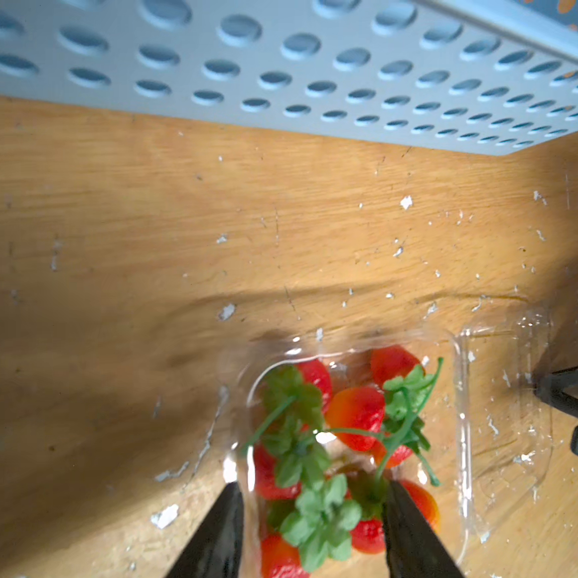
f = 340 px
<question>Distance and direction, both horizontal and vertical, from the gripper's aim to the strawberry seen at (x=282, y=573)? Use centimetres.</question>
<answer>0.6 cm to the left and 4.4 cm down to line up with the strawberry seen at (x=282, y=573).</answer>
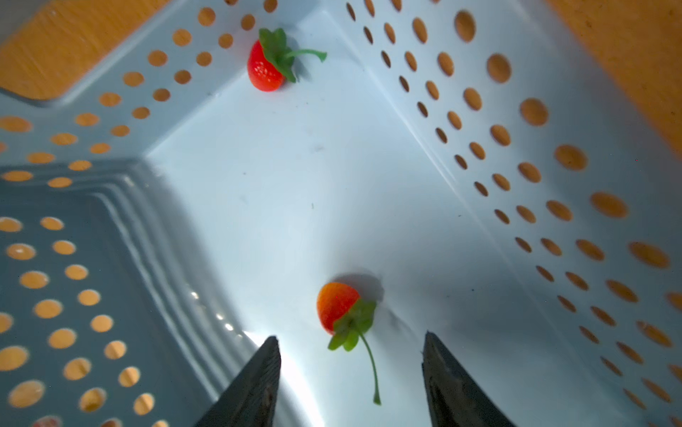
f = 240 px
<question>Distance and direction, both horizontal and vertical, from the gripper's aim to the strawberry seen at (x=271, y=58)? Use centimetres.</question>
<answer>4.1 cm to the left and 10.0 cm up to line up with the strawberry seen at (x=271, y=58).</answer>
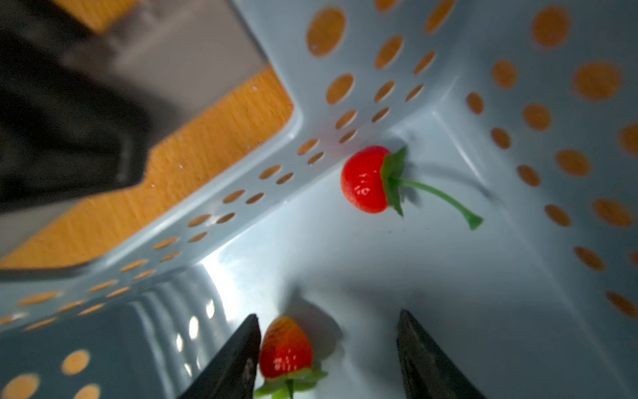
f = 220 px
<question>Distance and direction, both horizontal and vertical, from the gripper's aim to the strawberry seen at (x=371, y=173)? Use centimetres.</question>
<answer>2.0 cm to the right and 5.6 cm up to line up with the strawberry seen at (x=371, y=173).</answer>
